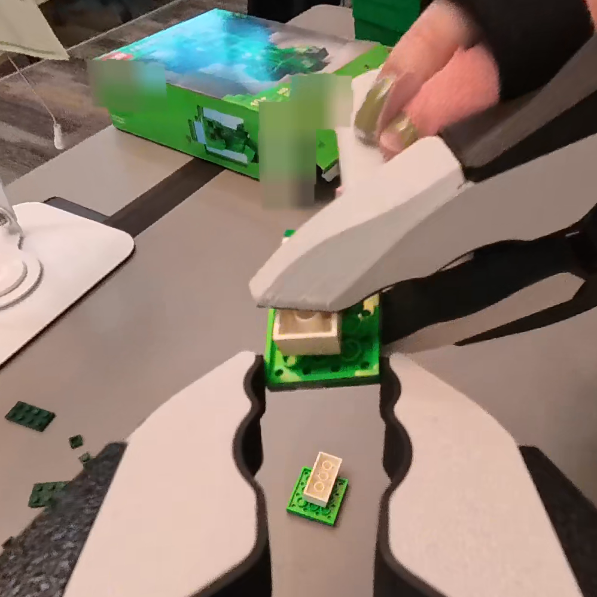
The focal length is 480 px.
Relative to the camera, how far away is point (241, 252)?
490mm

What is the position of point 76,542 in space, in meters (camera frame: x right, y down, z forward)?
(-0.034, 0.038, 0.069)

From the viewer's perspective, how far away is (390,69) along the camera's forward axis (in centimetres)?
11.9

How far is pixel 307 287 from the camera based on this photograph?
11.7 cm

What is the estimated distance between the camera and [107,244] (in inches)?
19.68

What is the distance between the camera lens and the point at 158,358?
39.3 centimetres

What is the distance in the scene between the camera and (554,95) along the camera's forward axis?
0.316 ft

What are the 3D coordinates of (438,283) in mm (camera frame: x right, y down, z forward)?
(41, -2, 143)

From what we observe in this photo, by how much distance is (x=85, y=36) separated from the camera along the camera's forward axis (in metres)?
3.068

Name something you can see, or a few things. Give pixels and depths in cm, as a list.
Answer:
- green plate (325,364): 12.6 cm

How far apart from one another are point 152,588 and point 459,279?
0.115 meters

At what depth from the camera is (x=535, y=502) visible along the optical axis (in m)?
0.074
